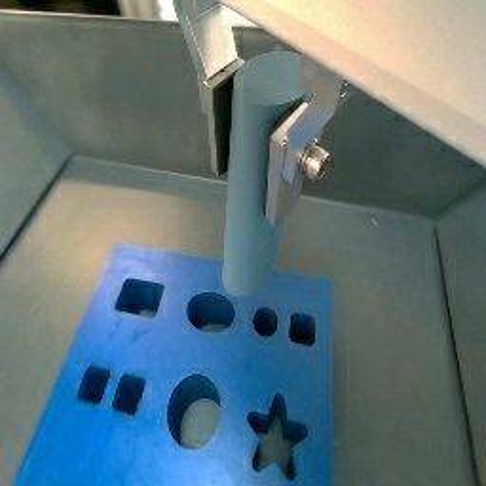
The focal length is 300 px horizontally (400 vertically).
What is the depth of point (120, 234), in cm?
38.9
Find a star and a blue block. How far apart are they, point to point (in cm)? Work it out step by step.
Star: pixel (278, 433), depth ~ 24.6 cm
Blue block: pixel (143, 352), depth ~ 25.7 cm
Gap across the image ~ 12.5 cm
Depth gap = 25.7 - 24.6 = 1.1 cm
Total distance = sqrt(gap across the image**2 + depth gap**2) = sqrt(12.5**2 + 1.1**2) = 12.5 cm
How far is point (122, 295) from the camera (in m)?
0.291
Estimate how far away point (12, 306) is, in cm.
34.3
